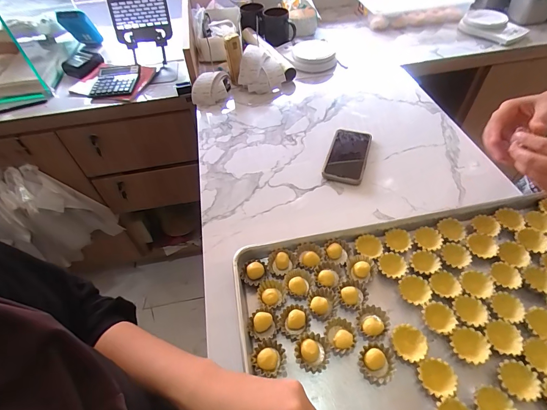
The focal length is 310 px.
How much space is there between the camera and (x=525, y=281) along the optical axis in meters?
0.46

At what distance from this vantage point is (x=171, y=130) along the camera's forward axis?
0.95m

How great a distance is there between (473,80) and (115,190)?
122.6 cm

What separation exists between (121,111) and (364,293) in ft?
2.65

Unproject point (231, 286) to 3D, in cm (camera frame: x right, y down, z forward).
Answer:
(-7.6, 14.7, 55.8)

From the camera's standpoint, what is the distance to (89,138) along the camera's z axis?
909 mm

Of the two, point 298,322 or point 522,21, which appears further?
point 522,21

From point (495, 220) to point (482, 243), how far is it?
0.190 ft

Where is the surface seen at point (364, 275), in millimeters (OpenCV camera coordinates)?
(143, 111, 486)

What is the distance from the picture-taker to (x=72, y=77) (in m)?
0.97

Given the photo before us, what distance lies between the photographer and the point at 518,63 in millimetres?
959

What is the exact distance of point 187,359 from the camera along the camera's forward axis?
0.909 ft

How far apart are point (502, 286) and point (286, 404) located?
1.286ft

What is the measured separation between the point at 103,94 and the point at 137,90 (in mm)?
94

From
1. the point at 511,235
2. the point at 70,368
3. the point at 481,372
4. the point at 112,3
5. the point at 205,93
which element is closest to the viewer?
the point at 70,368

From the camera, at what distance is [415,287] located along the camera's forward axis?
462 millimetres

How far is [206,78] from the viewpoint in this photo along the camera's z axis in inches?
33.62

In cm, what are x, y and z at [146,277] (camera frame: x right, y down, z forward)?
(-56.1, 32.2, 136.5)

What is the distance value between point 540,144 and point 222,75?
717 millimetres

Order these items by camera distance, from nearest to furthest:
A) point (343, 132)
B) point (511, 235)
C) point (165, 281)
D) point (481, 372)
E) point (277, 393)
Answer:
point (277, 393)
point (481, 372)
point (511, 235)
point (343, 132)
point (165, 281)

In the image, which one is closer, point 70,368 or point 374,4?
point 70,368

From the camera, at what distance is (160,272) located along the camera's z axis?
139.8 centimetres

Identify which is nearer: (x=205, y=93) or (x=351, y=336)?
(x=351, y=336)
